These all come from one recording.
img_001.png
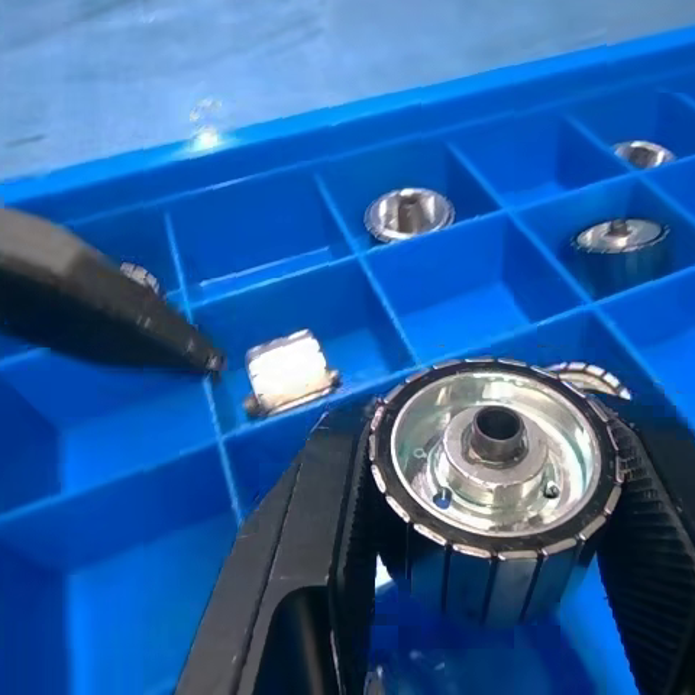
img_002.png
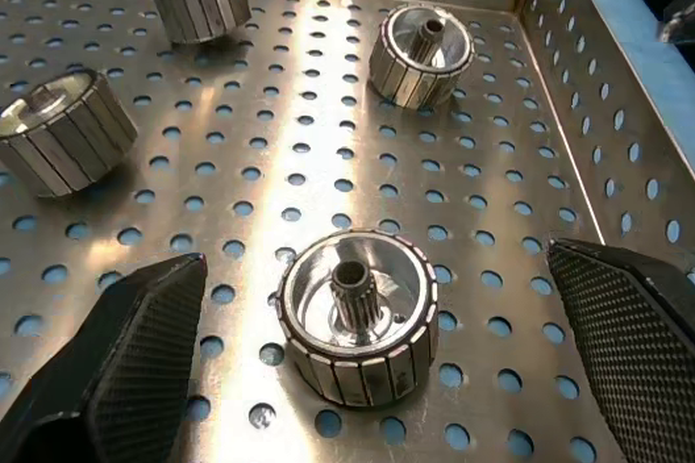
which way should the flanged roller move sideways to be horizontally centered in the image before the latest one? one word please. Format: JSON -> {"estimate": "left"}
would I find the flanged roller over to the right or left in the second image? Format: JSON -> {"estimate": "left"}
